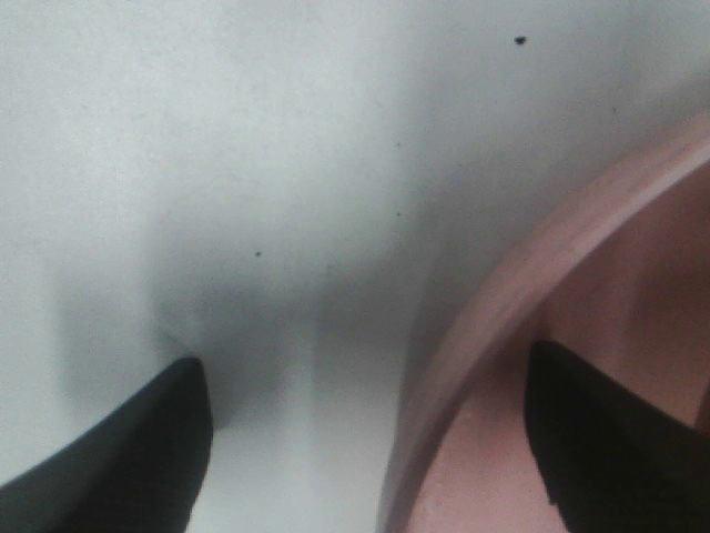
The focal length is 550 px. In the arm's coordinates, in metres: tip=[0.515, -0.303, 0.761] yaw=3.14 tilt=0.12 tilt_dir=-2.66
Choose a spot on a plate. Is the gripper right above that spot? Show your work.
Plate: at (499, 301)
Spot straight below the gripper: (355, 387)
Error right in the picture ≈ 0.028 m
Error up in the picture ≈ 0.022 m
Picture right, in the arm's axes = (cos(yaw), sin(yaw)) = (cos(3.14), sin(3.14)) = (-1.000, 0.002)
Picture up, in the arm's axes = (-sin(yaw), cos(yaw)) = (-0.002, -1.000)
Move = error right × picture right + error up × picture up = 0.028 × (-1.000, 0.002) + 0.022 × (-0.002, -1.000) = (-0.028, -0.022) m
Target = tip + move = (0.515, -0.303) + (-0.028, -0.022) = (0.487, -0.325) m
Distance to move = √((-0.028)² + (-0.022)²) = 0.036 m
Lined up (within 0.02 m)? 0.036 ≥ 0.02, so no
